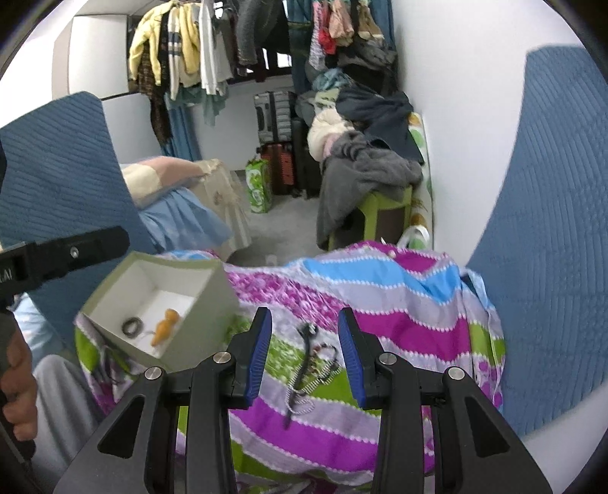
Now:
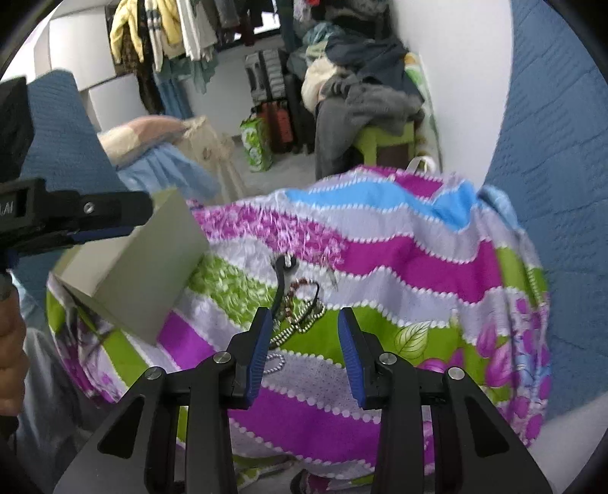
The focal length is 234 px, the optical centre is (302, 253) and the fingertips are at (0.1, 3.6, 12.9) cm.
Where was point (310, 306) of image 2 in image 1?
[330, 365]
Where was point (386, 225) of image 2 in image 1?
[387, 300]
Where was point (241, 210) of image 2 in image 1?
[269, 278]
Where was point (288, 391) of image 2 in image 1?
[321, 425]
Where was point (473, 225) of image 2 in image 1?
[454, 302]
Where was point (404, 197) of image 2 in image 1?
[402, 275]
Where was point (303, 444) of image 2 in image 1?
[331, 459]
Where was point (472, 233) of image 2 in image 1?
[453, 309]
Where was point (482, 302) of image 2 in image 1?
[454, 361]
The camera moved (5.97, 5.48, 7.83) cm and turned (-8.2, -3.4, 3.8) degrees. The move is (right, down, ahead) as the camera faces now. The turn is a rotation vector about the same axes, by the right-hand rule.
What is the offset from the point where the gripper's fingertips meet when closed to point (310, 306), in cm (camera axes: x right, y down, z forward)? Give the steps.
In image 1: (330, 365)
Lens distortion: too large to triangulate
Depth ≈ 24.1 cm
Right of the camera ≈ 0.9 cm
Down from the camera ≈ 5.6 cm
From the fingertips = (right, down, depth) - fingertips = (0.9, 5.6, 24.1) - (0.1, 3.6, 12.9) = (0.8, 2.0, 11.2) cm
Between the fingers? no
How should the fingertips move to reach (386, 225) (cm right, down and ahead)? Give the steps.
In image 1: (387, 300)
Lens distortion: too large to triangulate
Depth ≈ 30.3 cm
Right of the camera ≈ 11.4 cm
Down from the camera ≈ -3.9 cm
From the fingertips = (right, down, depth) - fingertips = (11.4, -3.9, 30.3) - (0.1, 3.6, 12.9) = (11.3, -7.5, 17.4) cm
Between the fingers? no
